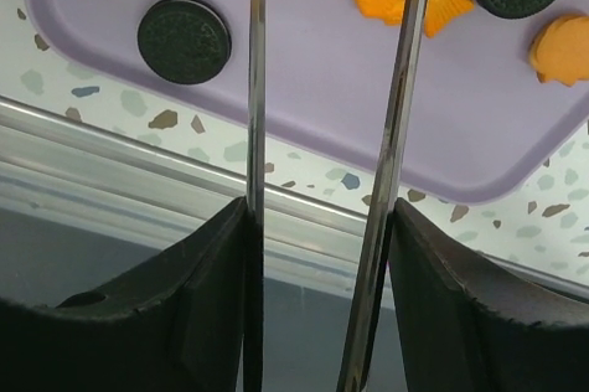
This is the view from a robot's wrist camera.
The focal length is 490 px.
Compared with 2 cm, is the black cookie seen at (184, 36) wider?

Yes

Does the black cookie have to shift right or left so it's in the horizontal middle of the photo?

Right

